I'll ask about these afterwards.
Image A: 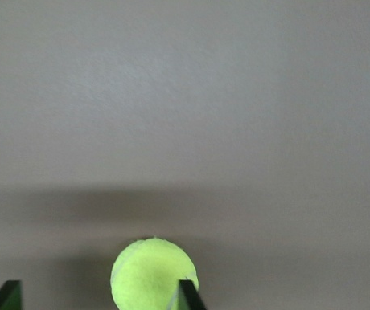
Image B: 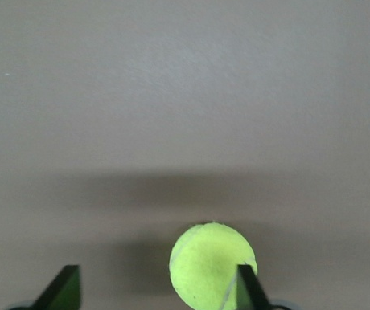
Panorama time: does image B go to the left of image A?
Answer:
Yes.
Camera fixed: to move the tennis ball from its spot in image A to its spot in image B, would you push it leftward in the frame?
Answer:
No.
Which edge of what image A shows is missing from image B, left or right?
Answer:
Right.
